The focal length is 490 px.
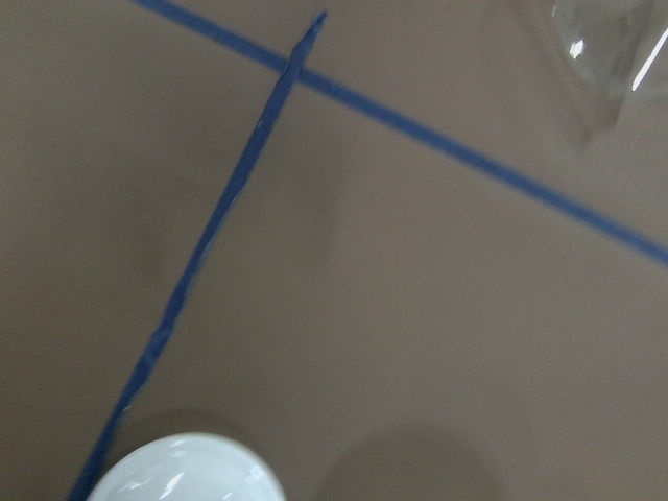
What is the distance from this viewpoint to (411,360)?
280mm

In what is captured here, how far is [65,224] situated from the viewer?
26.6 centimetres

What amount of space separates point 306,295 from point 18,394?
0.534 feet

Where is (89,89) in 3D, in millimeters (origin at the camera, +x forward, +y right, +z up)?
(272, -137, 92)

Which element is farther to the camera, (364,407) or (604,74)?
(604,74)

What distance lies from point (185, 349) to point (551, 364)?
213 mm

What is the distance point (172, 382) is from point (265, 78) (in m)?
0.180

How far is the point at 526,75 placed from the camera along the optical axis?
298mm

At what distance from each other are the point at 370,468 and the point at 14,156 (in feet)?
0.863

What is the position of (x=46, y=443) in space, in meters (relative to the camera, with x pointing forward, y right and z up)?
(0.259, -0.154, -0.102)

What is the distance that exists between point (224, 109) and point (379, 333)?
15.6cm

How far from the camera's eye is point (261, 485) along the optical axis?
10.27 inches

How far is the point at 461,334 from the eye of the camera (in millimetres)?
284

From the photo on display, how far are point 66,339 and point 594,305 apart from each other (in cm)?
30.4

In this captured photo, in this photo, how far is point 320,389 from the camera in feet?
0.901

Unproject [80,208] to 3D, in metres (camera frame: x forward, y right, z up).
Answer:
(0.268, -0.140, 0.025)

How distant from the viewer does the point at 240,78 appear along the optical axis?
0.919 ft

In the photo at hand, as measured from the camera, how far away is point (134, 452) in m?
0.253

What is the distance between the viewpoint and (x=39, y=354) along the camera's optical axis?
261 mm

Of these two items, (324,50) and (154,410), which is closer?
(154,410)

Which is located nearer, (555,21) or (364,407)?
(364,407)
